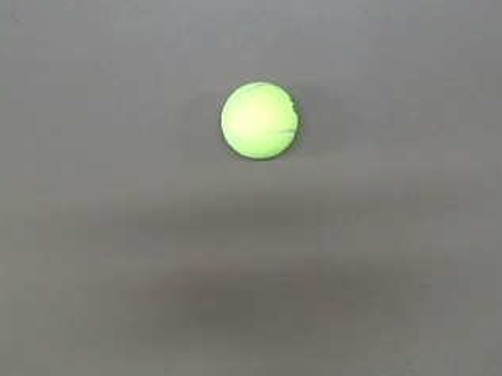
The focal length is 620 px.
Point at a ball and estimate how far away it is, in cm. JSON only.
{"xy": [262, 120], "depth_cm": 52.5}
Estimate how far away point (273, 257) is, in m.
0.585
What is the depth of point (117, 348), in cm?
60.8
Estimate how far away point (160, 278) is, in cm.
59.3
